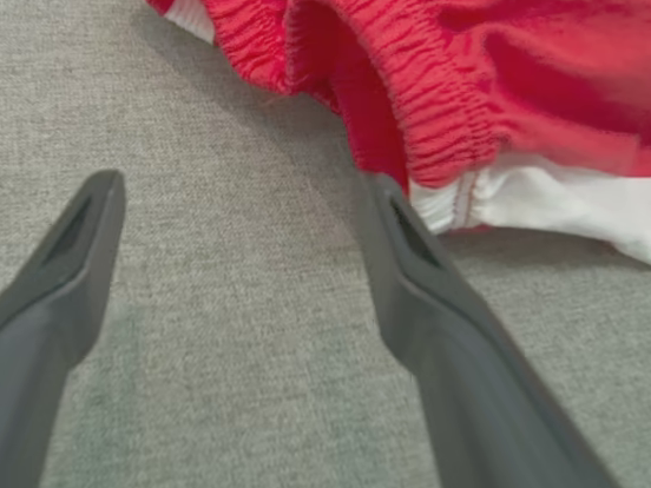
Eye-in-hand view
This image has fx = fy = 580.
- Tell me which of the point at 84,66 and the point at 162,345 is more distant from the lens.
(A) the point at 162,345
(B) the point at 84,66
- B
- From the camera, how far is the point at 114,357?
(A) 12.4 cm
(B) 7.1 cm
(C) 4.0 cm
- A
- What distance separates the elastic waistband at 399,72 from the camera?
(A) 8.9 cm
(B) 12.4 cm
- B
- Would you say the point at 618,311 is behind the point at 524,171, depth-wise, from the camera's view?
(A) Yes
(B) No
- A
- Find which of the point at 195,328 and the point at 231,172 lies farther from the camera.
(A) the point at 231,172
(B) the point at 195,328
- A
- How far off is the point at 84,66 from the elastic waistband at 399,72?
(A) 9.5 cm
(B) 6.3 cm
- A
